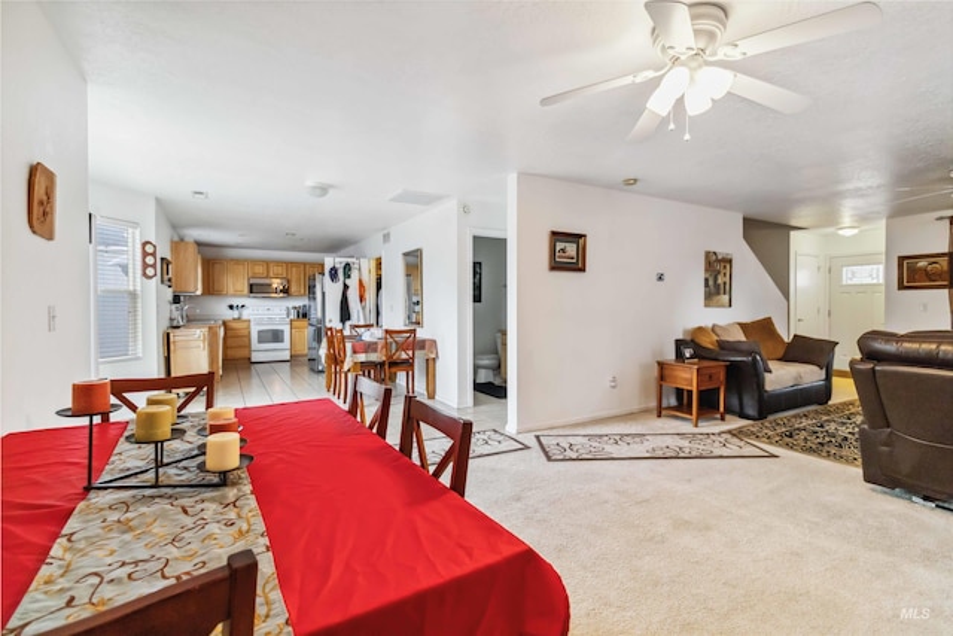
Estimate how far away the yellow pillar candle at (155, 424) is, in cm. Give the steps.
Edges: (134, 423), (172, 423)
Actual size ≈ 9.6 cm
Apparent size = 172 - 134 = 38 px
Focal length ≈ 440 px
Distance = focal length · actual size / apparent size = 440 · 9.6 / 38 = 111.2 cm
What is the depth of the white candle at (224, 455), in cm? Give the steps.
Edges: (222, 432), (222, 472)
Actual size ≈ 9.2 cm
Apparent size = 472 - 432 = 40 px
Distance = focal length · actual size / apparent size = 440 · 9.2 / 40 = 101.2 cm
